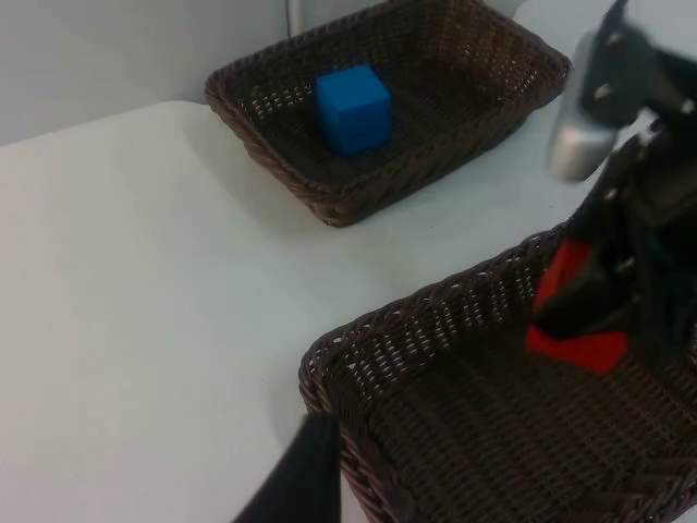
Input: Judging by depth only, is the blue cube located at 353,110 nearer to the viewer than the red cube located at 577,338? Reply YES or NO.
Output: NO
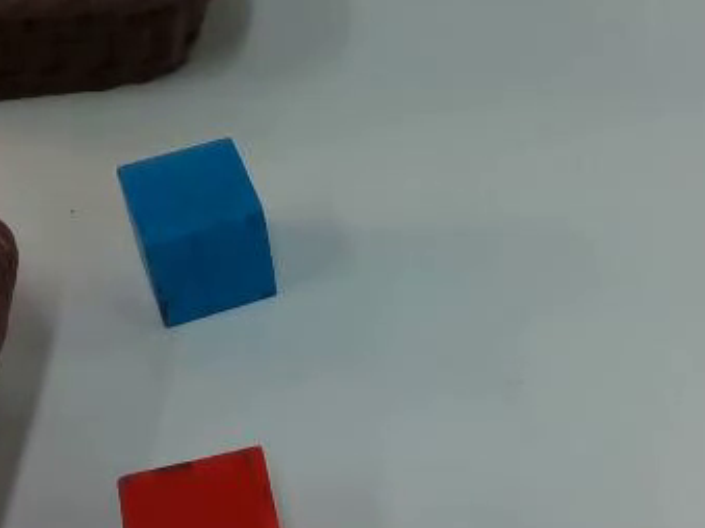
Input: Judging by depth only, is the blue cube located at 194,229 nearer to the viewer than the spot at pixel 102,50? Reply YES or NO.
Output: YES
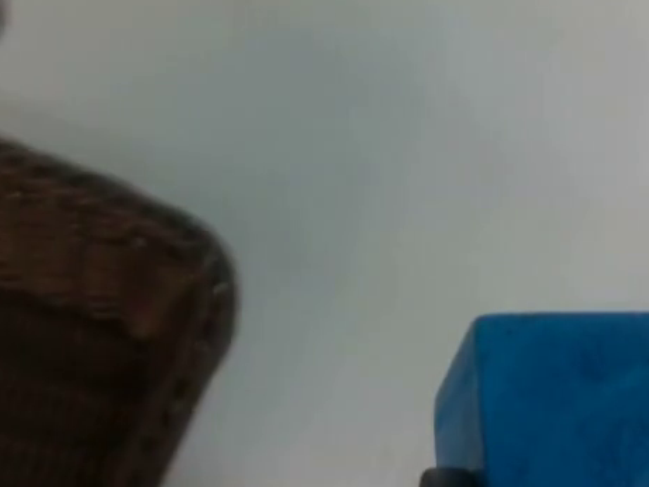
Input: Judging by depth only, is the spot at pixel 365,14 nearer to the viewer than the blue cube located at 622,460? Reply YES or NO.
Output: NO
